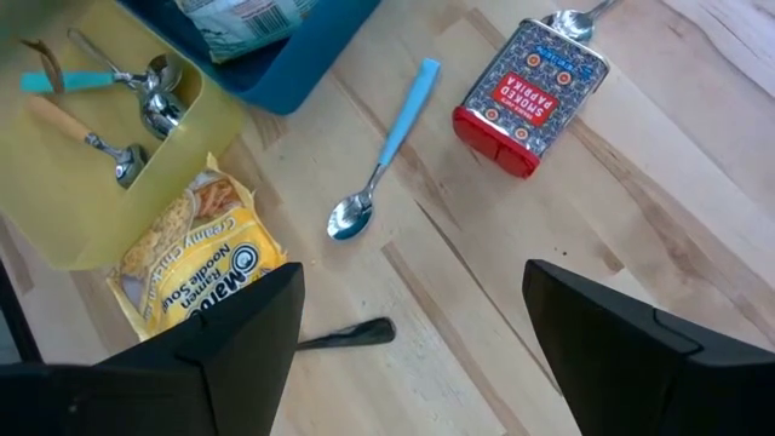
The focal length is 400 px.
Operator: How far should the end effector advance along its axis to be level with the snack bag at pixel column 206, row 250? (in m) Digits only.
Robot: 0.167
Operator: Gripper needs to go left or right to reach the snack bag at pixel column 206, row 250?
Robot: left
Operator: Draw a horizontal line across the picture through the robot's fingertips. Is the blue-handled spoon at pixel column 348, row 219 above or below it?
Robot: above
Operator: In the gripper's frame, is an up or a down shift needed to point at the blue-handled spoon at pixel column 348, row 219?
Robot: down
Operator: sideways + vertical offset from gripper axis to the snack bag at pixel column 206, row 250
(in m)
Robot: 0.143 left and 0.071 down
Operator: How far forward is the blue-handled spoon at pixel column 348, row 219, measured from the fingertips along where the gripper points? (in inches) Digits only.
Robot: 7.1
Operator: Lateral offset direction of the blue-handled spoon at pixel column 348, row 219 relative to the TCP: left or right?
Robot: left
